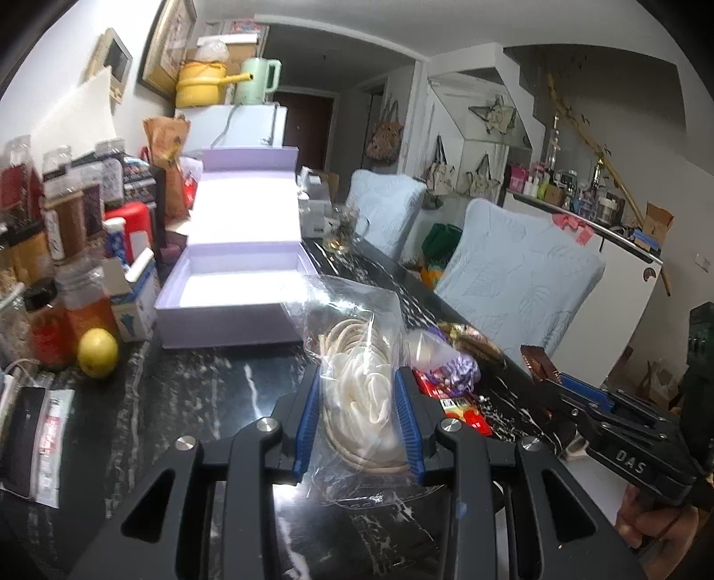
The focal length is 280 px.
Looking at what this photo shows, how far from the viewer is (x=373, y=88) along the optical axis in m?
2.439

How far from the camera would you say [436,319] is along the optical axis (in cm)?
44.8

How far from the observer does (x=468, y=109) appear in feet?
6.251

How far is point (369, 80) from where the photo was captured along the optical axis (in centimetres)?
240.8

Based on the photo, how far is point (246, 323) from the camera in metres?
0.310

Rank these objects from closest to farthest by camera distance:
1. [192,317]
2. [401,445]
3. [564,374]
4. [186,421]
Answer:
[401,445], [564,374], [186,421], [192,317]

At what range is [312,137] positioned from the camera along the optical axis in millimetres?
3497

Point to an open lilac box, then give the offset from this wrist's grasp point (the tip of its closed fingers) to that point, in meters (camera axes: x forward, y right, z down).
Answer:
(232, 295), offset (0.285, -0.199, -0.045)

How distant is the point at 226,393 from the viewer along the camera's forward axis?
0.250m

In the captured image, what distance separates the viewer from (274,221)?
1.668 feet

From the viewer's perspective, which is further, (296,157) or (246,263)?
(296,157)

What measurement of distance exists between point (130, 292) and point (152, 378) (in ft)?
0.352

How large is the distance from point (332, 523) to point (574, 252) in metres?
0.700

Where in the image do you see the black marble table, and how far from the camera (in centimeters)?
(201,393), 24.2 centimeters

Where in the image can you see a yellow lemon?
(98, 353)

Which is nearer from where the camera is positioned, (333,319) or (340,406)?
(340,406)

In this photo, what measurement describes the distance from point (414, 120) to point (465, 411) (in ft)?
7.288

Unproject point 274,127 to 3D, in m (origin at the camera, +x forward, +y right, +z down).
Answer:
(0.991, -0.355, -0.767)

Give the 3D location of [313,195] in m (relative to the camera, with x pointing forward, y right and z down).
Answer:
(0.686, -0.110, -0.283)

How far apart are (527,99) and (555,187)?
721mm
